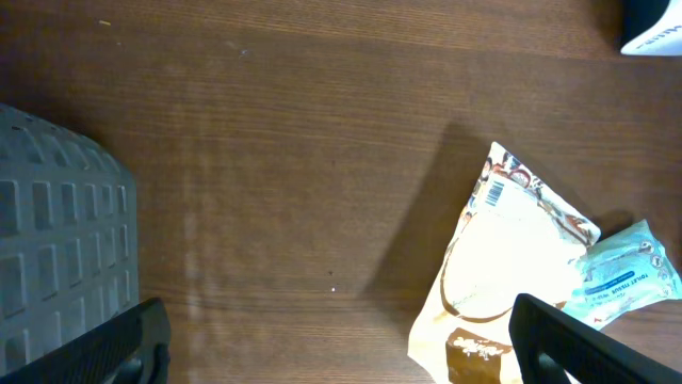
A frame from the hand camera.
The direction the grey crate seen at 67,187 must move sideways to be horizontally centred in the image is right.
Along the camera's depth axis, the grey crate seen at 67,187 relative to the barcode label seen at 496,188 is closer.
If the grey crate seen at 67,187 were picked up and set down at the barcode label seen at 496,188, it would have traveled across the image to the right.
